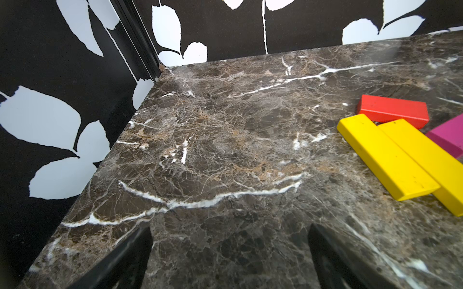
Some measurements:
(1) how far is the red block at (x=384, y=109) off the gripper centerline, left or right? No need to be exact.
Solution: Right by 7 inches.
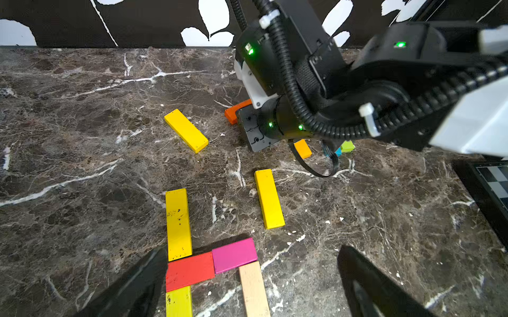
(2) how far is the red bar at (x=191, y=270) off the gripper centerline, left or right? No need to be exact.
Solution: Left by 3 inches.
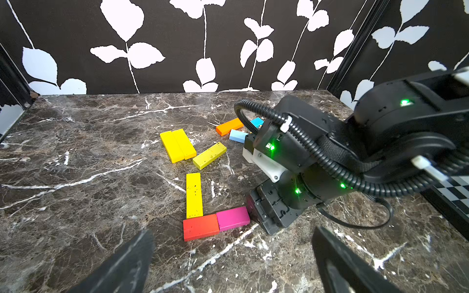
(3) how far is the red block at (x=201, y=227) off the gripper centerline, left or right? No need to be exact.
Solution: Left by 2 inches.
